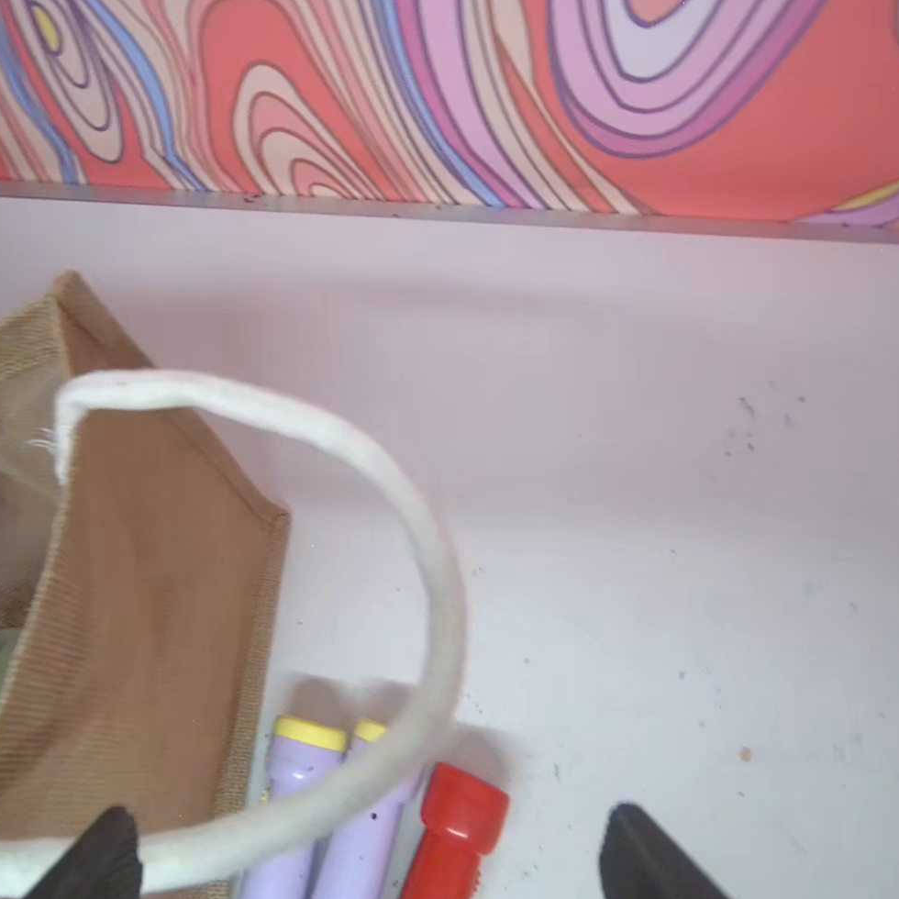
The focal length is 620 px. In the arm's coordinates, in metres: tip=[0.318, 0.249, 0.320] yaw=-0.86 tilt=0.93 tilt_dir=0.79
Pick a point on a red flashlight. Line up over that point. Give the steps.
Red flashlight: at (462, 805)
Where the gripper would land: (430, 825)
Error right in the picture: about 0.018 m
Error up in the picture: about 0.008 m
Picture right, in the arm's axes = (cos(yaw), sin(yaw)) = (cos(-0.86), sin(-0.86)) = (0.652, -0.758)
Picture up, in the arm's axes = (-sin(yaw), cos(yaw)) = (0.758, 0.652)
Move = error right * picture right + error up * picture up = 0.018 * (0.652, -0.758) + 0.008 * (0.758, 0.652) = (0.018, -0.008) m
Goal = tip + move = (0.318, 0.249) + (0.018, -0.008) = (0.336, 0.241) m
Length of the move = sqrt(0.018^2 + (-0.008)^2) = 0.01970 m
Lined up before the move (within 0.02 m)? 0.01970 < 0.02, so yes
